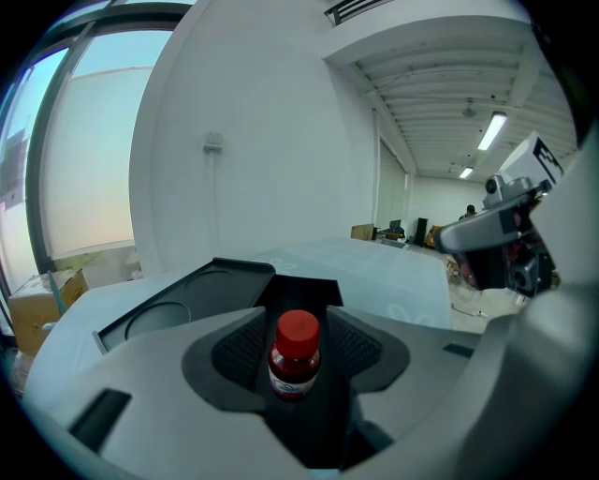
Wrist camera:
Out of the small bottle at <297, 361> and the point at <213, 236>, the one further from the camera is the point at <213, 236>.
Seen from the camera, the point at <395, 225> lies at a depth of 352.6 cm.
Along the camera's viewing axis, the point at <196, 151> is 47.9 cm out.
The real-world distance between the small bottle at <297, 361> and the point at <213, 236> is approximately 68.7 cm.
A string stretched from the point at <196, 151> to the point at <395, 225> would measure 437.9 cm.
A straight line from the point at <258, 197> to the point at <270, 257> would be 39.8 cm long.
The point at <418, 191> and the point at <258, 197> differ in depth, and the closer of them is the point at <258, 197>.
